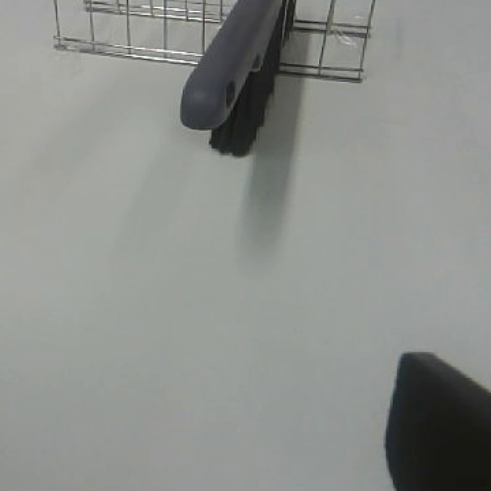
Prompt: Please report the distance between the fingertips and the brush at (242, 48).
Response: 34.7 cm

